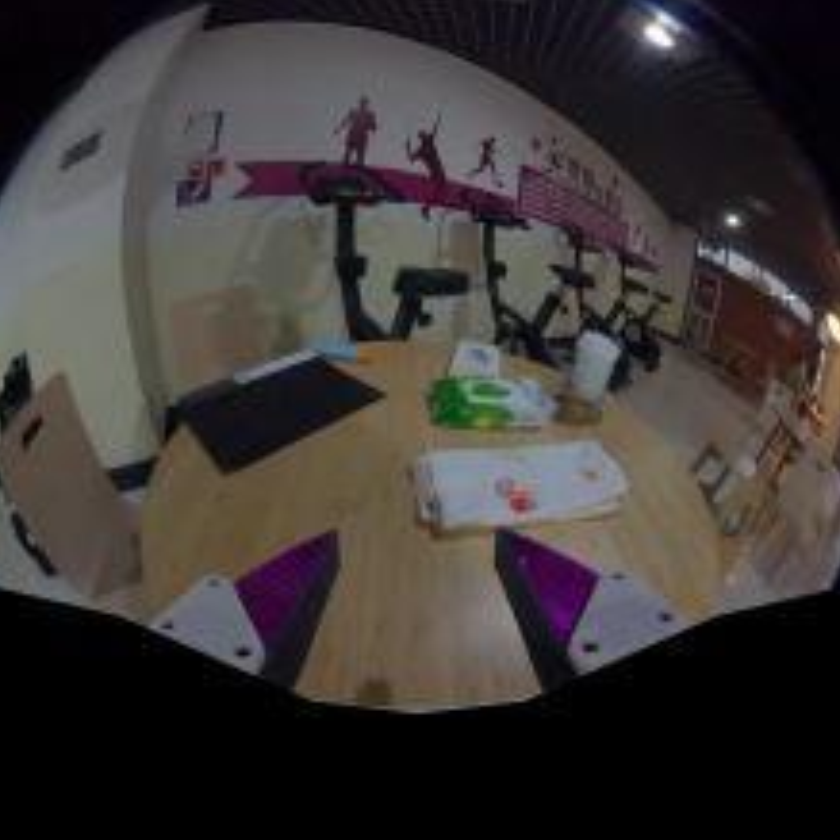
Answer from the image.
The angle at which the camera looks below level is 32 degrees.
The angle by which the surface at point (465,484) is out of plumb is 84 degrees.
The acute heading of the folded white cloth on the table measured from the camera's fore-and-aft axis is 75 degrees.
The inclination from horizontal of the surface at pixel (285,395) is 4 degrees.
